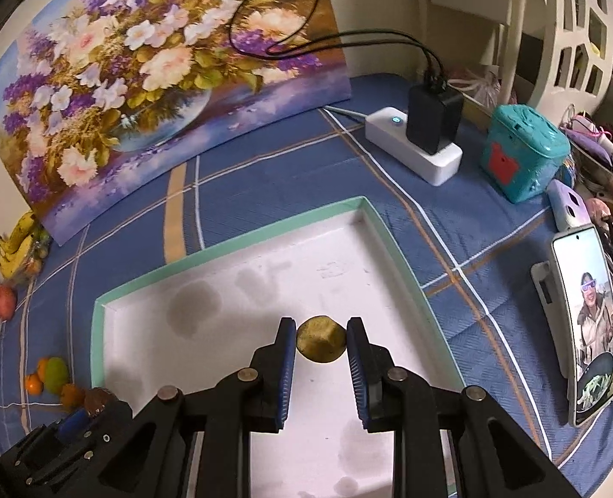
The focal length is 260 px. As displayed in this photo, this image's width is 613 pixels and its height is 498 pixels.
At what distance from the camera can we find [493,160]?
0.213 metres

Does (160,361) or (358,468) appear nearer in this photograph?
(358,468)

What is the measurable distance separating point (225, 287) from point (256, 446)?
132 mm

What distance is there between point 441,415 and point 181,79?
0.398m

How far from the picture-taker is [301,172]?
10.91 inches

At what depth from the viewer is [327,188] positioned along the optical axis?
258 mm

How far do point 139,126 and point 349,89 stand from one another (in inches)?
12.16

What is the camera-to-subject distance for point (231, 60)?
0.269 metres

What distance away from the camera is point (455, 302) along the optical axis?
176mm

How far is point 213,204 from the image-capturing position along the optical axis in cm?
27.0

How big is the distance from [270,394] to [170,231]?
0.245 m

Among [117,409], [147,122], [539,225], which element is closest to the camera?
[117,409]

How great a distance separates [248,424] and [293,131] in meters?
0.334

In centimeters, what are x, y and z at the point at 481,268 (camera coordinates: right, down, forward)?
(14.5, 1.5, 18.3)

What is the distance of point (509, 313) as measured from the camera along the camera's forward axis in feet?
0.523

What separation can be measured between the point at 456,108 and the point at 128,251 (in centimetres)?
38.1

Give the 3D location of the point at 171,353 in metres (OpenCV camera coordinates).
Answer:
(-0.118, 0.089, 0.193)

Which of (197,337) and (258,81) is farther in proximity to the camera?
(258,81)

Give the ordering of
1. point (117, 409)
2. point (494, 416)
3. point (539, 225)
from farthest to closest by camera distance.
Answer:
point (539, 225) → point (117, 409) → point (494, 416)

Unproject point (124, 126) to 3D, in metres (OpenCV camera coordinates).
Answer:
(-0.256, -0.172, 0.272)

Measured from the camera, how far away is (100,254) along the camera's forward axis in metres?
0.279

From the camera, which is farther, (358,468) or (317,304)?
(317,304)

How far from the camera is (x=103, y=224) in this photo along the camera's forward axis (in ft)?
1.037
